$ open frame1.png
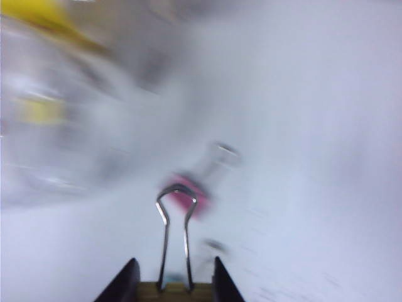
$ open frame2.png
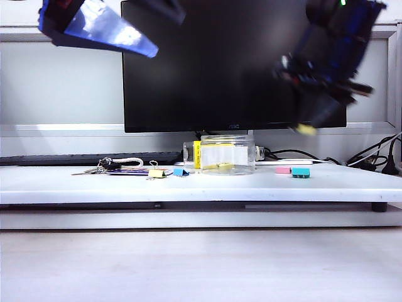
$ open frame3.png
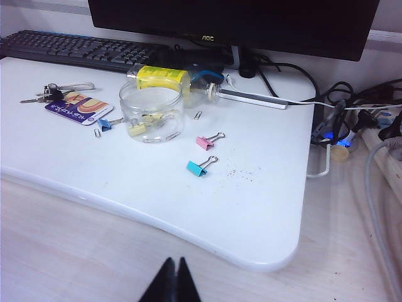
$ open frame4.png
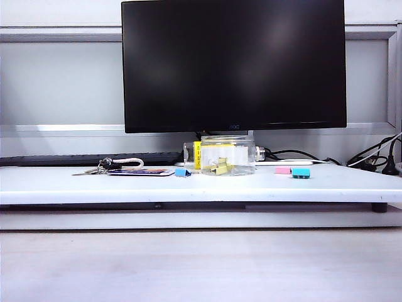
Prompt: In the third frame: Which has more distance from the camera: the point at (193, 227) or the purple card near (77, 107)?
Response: Of the purple card near (77, 107) and the point at (193, 227), the more remote from the camera is the purple card near (77, 107).

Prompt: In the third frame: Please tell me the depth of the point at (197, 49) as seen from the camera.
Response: Seen from the camera, the point at (197, 49) lies at a depth of 65.4 centimeters.

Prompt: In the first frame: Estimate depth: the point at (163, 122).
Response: The camera's distance to the point at (163, 122) comes out to 18.4 centimeters.

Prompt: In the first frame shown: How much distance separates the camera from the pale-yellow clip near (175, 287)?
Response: The pale-yellow clip near (175, 287) has a depth from the camera of 9.9 centimeters.

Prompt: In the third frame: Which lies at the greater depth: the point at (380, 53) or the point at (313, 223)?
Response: Of the point at (380, 53) and the point at (313, 223), the more remote from the camera is the point at (380, 53).

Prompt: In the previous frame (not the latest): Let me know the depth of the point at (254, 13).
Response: The camera's distance to the point at (254, 13) comes out to 49.2 centimeters.

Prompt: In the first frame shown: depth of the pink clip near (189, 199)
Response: The pink clip near (189, 199) has a depth from the camera of 17.8 centimeters.

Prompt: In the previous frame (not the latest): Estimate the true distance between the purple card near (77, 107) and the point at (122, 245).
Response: The purple card near (77, 107) and the point at (122, 245) are 27.5 centimeters apart.

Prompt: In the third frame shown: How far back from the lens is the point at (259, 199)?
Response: The distance between the lens and the point at (259, 199) is 36.7 centimeters.

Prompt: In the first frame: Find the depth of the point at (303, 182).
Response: The picture puts the point at (303, 182) at a depth of 16.8 centimeters.

